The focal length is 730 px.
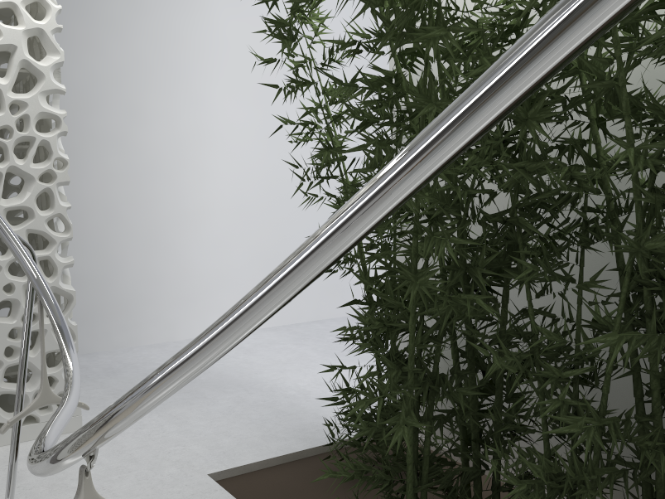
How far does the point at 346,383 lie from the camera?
317cm

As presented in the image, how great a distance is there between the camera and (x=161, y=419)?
5.03 metres

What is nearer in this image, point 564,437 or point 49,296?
point 564,437

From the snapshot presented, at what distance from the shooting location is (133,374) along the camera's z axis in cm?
625

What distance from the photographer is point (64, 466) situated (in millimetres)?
1695

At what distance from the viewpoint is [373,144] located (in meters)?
2.37

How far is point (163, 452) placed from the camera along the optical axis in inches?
173

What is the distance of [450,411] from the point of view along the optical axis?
297 centimetres

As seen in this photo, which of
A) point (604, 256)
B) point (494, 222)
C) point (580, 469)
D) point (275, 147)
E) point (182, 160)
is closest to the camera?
point (580, 469)

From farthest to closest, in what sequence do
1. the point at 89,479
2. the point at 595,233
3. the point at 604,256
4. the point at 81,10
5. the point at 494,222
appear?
the point at 81,10, the point at 604,256, the point at 494,222, the point at 595,233, the point at 89,479

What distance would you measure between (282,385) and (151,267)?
229cm

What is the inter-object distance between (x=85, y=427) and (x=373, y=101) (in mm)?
2094

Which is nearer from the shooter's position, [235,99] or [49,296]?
[49,296]

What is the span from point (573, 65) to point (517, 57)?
210 cm

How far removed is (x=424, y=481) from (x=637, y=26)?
1870mm

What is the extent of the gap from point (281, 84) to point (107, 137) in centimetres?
198

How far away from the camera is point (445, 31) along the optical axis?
217cm

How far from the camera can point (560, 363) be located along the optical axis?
3522 mm

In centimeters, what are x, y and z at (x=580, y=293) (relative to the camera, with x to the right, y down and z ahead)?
(90, 16, 263)

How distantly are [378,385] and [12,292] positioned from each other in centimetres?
288

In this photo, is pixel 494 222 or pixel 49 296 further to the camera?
pixel 49 296

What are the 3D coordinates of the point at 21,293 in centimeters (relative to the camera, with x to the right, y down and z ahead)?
(-192, 27, 461)

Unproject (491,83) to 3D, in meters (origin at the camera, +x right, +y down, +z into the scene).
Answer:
(0.19, -0.20, 0.86)
